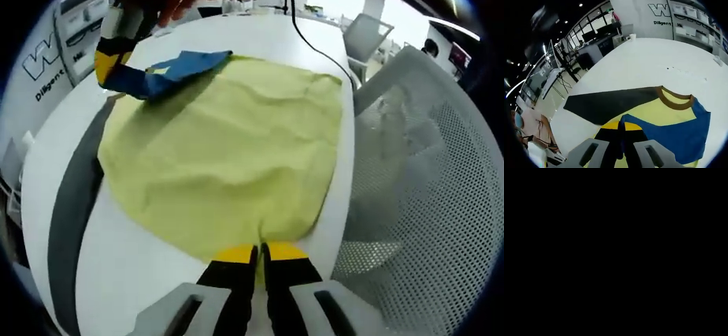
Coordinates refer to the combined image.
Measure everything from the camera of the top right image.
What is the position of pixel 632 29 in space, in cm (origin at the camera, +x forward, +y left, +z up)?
(147.0, -32.8, 152.6)

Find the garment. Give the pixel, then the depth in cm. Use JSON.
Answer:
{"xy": [668, 119], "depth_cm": 15.7}

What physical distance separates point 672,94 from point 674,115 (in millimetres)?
71

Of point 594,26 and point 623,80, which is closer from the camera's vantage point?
point 623,80

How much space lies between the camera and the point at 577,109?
28.0cm

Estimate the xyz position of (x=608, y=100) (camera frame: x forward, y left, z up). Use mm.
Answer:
(264, 43, -47)

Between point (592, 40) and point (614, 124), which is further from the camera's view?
point (592, 40)

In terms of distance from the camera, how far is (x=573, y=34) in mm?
3615

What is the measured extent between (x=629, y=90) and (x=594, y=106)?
147mm

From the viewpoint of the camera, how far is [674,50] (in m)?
0.378

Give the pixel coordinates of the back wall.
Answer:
(644, 17)

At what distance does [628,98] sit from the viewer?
0.802 ft

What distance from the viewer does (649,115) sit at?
0.602 feet

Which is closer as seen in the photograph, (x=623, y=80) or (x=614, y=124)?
(x=614, y=124)

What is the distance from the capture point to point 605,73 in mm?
392

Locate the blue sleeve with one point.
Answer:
(679, 131)

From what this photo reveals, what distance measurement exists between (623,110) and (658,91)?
13.1 centimetres

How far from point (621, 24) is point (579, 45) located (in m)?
3.877

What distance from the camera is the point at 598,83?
1.149 ft

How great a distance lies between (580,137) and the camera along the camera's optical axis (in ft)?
0.617
